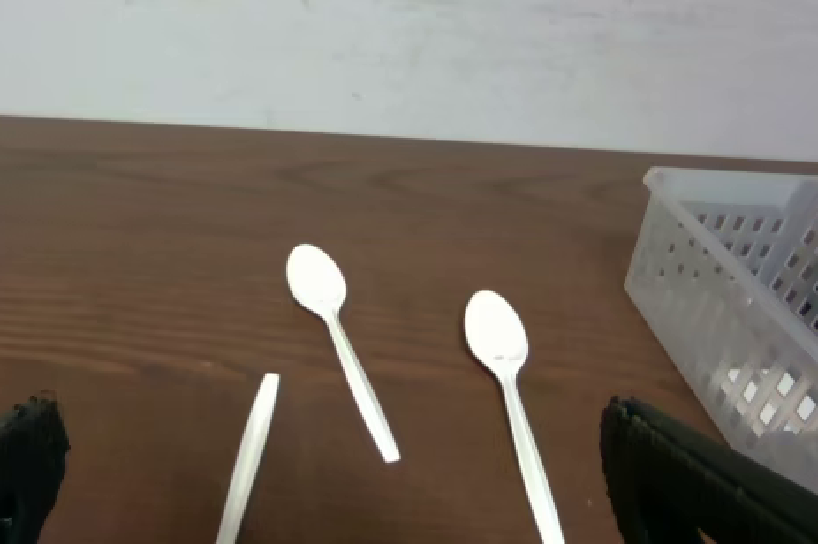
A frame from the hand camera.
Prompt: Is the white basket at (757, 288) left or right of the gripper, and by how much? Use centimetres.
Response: Taken left-right from the claw, the white basket at (757, 288) is located 20.6 cm right.

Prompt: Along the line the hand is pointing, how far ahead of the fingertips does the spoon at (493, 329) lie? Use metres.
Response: In the pointing direction, the distance still to close between the jaws and the spoon at (493, 329) is 0.220 m.

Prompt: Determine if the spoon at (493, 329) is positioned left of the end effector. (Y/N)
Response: N.

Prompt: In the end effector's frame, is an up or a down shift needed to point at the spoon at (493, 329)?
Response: For pointing at the spoon at (493, 329), the required vertical shift in the end effector's frame is down.

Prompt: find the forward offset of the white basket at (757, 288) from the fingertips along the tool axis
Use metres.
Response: In the pointing direction, the distance still to close between the jaws and the white basket at (757, 288) is 0.161 m.

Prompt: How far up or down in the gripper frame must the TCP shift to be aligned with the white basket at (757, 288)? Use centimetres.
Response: The TCP, moving up or down in the tool frame to center on the white basket at (757, 288), needs to go 7.3 cm down.

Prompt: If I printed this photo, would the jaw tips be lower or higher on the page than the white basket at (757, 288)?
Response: The jaw tips are lower in the photo.

